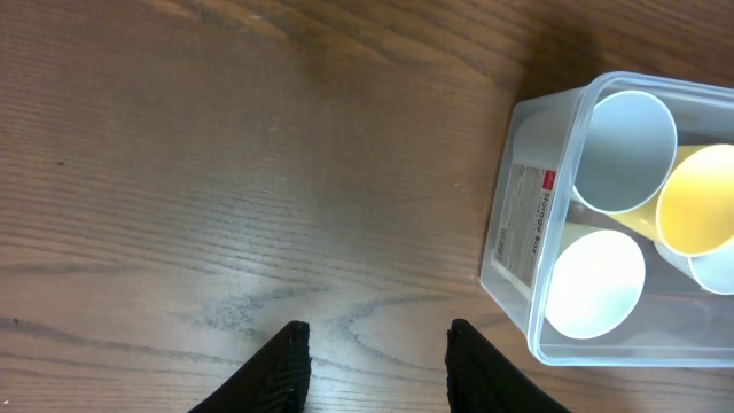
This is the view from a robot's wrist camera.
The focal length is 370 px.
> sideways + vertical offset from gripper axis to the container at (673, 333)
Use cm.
32 cm right; 22 cm down
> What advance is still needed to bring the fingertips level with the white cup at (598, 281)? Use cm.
13 cm
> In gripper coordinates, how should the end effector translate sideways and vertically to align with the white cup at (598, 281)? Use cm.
15 cm right; 8 cm down
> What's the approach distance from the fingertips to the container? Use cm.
22 cm
